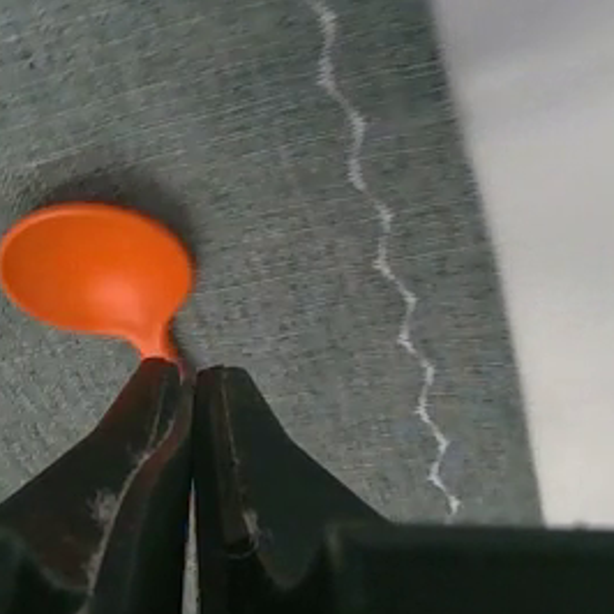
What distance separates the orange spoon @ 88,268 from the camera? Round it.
Roughly 20 centimeters.
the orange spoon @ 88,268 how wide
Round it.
Roughly 4 centimeters.
